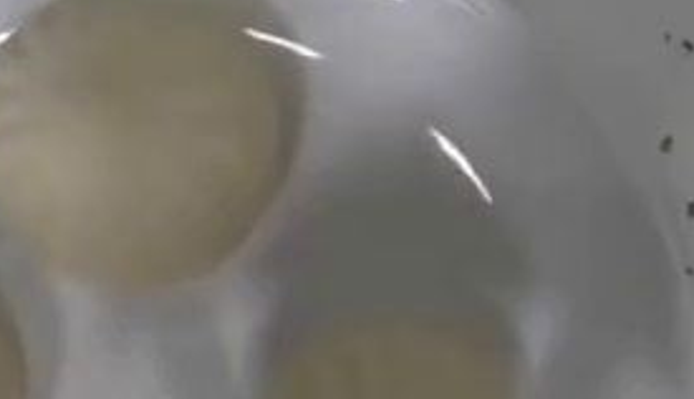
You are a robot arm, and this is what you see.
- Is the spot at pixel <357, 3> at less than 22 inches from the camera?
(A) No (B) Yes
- (B) Yes
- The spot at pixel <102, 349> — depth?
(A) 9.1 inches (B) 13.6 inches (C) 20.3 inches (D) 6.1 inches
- (A) 9.1 inches
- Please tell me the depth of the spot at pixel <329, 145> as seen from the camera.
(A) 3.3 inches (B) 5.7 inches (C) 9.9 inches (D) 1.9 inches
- (C) 9.9 inches
